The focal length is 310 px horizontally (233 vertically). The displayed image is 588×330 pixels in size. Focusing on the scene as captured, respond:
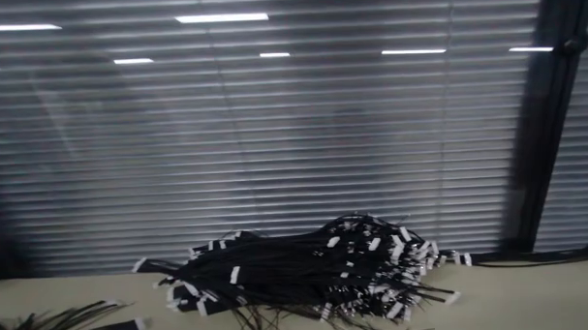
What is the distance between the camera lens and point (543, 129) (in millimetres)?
492

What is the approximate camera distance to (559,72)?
1.548ft

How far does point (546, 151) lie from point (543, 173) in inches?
1.99

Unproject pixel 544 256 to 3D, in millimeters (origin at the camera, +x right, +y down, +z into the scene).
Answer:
(479, 221, 478)

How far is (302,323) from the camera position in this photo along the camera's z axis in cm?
36.6

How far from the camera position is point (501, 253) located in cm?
52.1

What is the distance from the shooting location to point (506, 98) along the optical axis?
632 mm

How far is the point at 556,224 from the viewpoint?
0.515 meters

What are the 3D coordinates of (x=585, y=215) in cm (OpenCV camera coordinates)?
(58.2, 11.8, 51.1)

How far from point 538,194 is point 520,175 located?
0.059 metres

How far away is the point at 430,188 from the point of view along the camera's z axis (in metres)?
0.572

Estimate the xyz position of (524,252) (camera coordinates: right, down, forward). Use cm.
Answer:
(45.7, 21.9, 50.6)

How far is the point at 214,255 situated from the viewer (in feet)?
1.708

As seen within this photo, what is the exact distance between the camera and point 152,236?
646 millimetres
